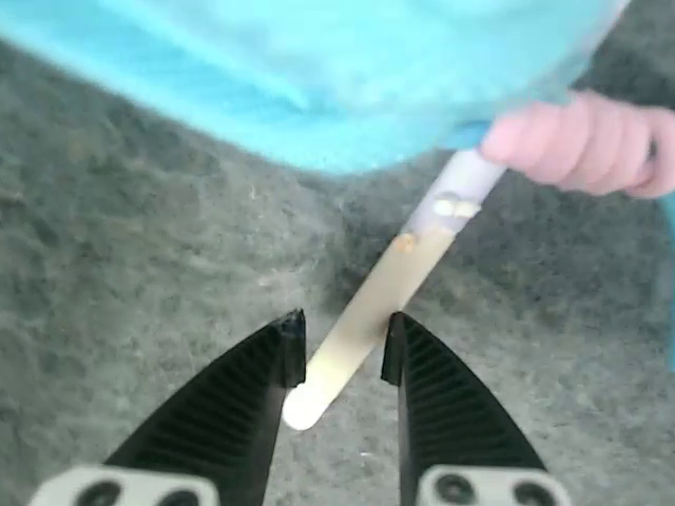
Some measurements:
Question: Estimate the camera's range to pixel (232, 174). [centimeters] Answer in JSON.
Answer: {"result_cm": 12.0}

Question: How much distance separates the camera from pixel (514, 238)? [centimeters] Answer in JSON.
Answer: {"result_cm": 12.5}

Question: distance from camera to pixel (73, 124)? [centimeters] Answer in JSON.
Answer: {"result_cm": 11.7}

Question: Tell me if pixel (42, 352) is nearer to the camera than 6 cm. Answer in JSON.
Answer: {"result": false}

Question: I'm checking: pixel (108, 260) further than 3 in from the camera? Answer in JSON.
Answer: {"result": true}

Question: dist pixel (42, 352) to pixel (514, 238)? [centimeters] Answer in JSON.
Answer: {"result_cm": 13.7}

